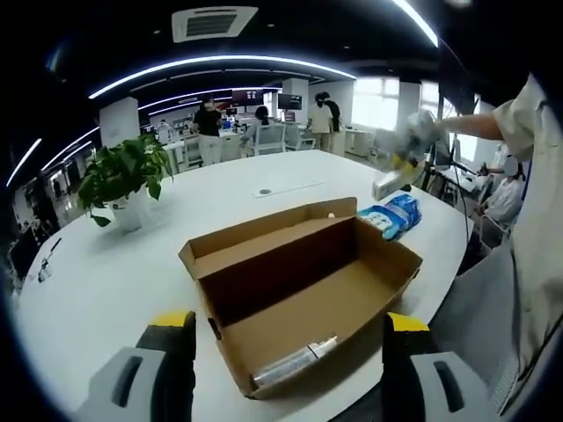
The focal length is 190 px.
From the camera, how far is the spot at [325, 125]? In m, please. Seen from the camera, the spot at [325, 125] lies at a depth of 2.971m.
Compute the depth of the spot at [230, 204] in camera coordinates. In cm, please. The estimated depth of the spot at [230, 204] from the camera is 56.8cm.
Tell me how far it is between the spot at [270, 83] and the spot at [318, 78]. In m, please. Taking depth into account, the spot at [270, 83] and the spot at [318, 78] are 1.718m apart.
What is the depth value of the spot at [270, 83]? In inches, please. From where the picture was taken, the spot at [270, 83] is about 195.1in away.
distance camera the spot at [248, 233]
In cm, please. Looking through the camera, the spot at [248, 233] is about 39.5cm away.
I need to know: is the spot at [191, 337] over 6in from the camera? no
